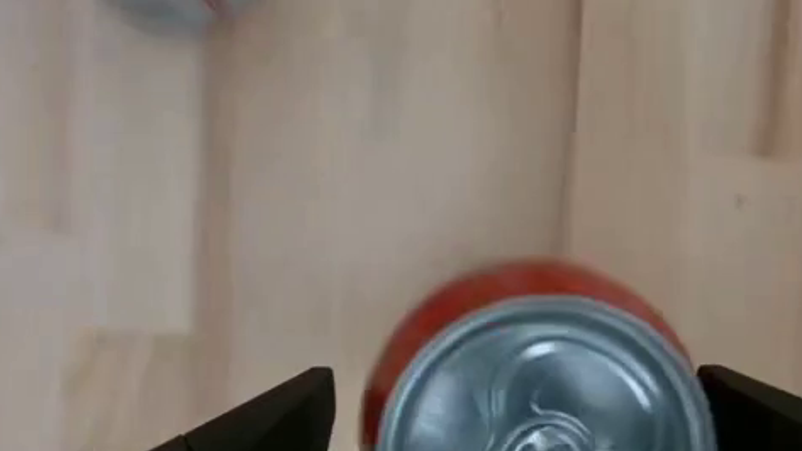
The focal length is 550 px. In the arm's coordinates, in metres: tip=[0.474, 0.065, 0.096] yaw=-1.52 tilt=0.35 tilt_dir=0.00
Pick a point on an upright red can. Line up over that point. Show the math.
Upright red can: pixel (523, 433)
Spot straight below the gripper: (522, 385)
Error right in the image ≈ -0.002 m
Error up in the image ≈ -0.004 m
Image right, in the arm's axes = (cos(yaw), sin(yaw)) = (cos(-1.52), sin(-1.52)) = (0.051, -0.999)
Image up, in the arm's axes = (-sin(yaw), cos(yaw)) = (0.999, 0.051)
Move = error right × image right + error up × image up = -0.002 × (0.051, -0.999) + (-0.004) × (0.999, 0.051) = (-0.004, 0.002) m
Goal = tip + move = (0.474, 0.065) + (-0.004, 0.002) = (0.470, 0.067) m
Length of the move = √((-0.004)² + 0.002²) = 0.004 m
Lined up before moving (within 0.02 m)? 0.004 < 0.02, so yes
